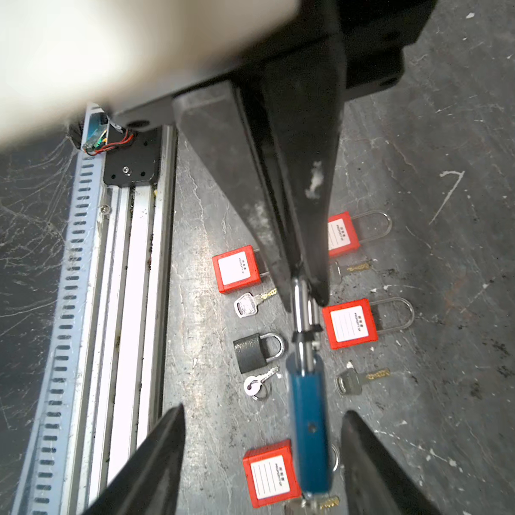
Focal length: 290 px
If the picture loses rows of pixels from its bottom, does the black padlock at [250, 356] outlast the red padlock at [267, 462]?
yes
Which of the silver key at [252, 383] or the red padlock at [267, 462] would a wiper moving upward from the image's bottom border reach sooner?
the red padlock
